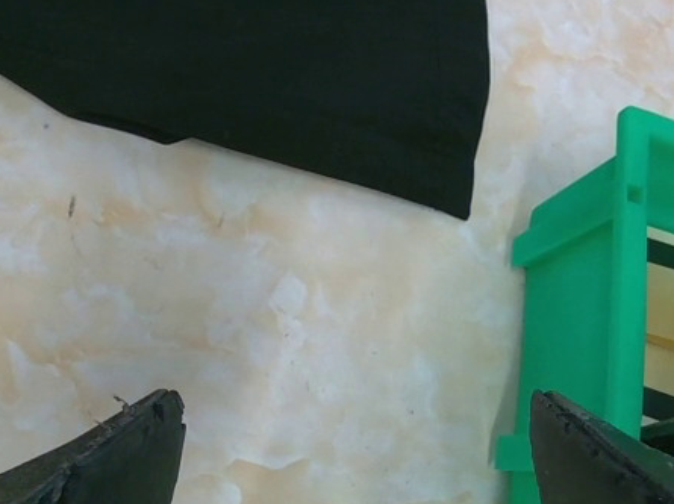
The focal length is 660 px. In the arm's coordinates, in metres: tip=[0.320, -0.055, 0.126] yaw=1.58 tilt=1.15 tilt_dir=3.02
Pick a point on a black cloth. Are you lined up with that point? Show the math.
Black cloth: at (309, 62)
Spot straight below the gripper: (271, 446)
Error right in the picture ≈ 0.006 m
Error up in the picture ≈ 0.160 m
Picture right, in the arm's axes = (cos(yaw), sin(yaw)) = (cos(1.58), sin(1.58)) = (-0.009, 1.000)
Picture up, in the arm's axes = (-sin(yaw), cos(yaw)) = (-1.000, -0.009)
Move = error right × picture right + error up × picture up = 0.006 × (-0.009, 1.000) + 0.160 × (-1.000, -0.009) = (-0.160, 0.005) m
Goal = tip + move = (0.320, -0.055) + (-0.160, 0.005) = (0.160, -0.050) m
Distance to move = √((-0.160)² + 0.005²) = 0.160 m
Lined up (within 0.02 m)? 0.160 ≥ 0.02, so no
